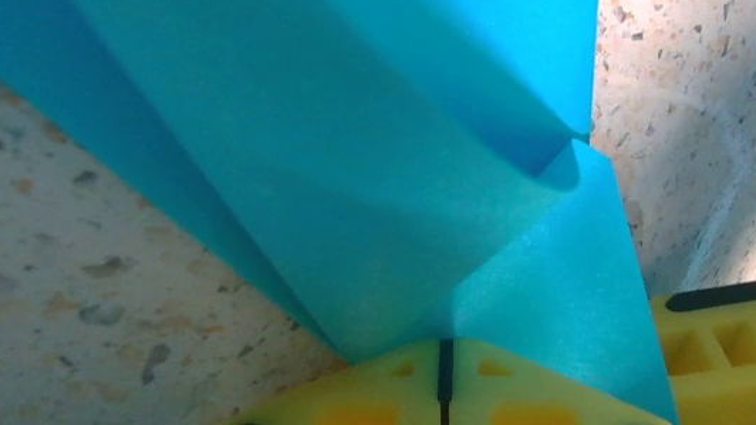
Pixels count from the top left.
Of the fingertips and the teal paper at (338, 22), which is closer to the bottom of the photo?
The fingertips are closer to the bottom edge than the teal paper at (338, 22).
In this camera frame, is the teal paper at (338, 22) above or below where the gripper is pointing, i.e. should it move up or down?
Shift up, then it points at the teal paper at (338, 22).
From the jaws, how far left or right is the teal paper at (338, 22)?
Something like 11 mm left.
